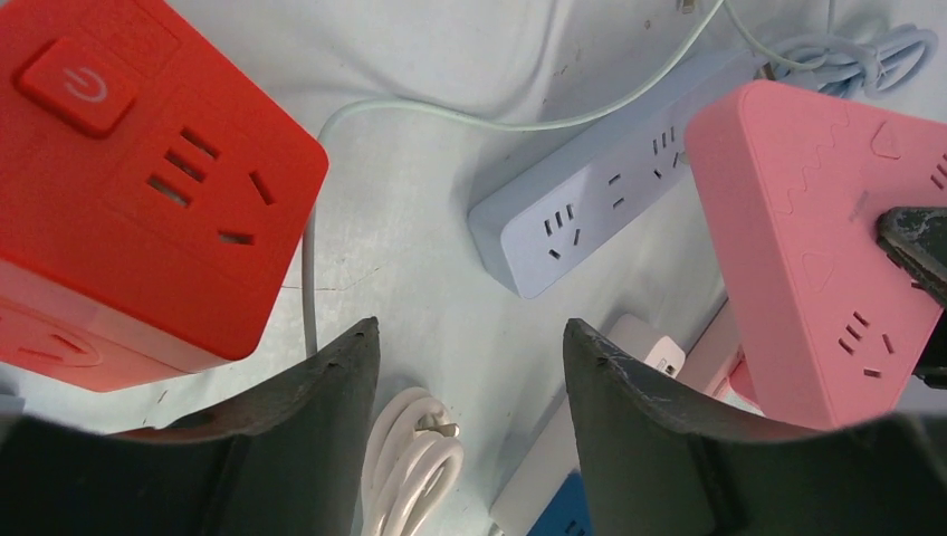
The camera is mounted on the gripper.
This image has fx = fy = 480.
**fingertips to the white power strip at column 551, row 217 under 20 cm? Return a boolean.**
true

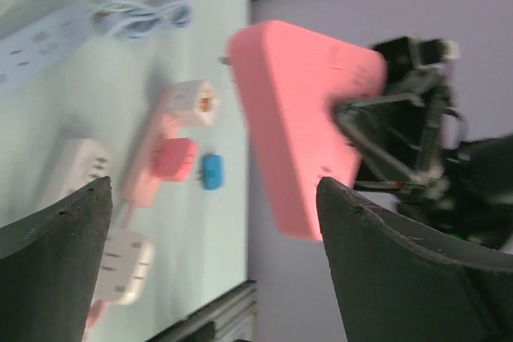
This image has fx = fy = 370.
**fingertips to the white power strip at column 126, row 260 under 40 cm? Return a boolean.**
true

